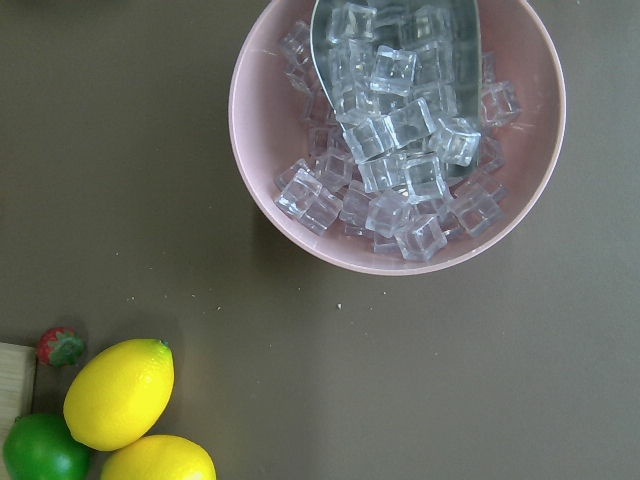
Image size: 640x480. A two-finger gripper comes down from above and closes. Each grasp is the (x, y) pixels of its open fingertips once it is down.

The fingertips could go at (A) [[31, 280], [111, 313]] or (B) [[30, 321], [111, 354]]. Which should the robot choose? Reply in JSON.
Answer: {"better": "B", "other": "misses"}

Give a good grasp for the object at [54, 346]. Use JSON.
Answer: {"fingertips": [[59, 312], [78, 376]]}

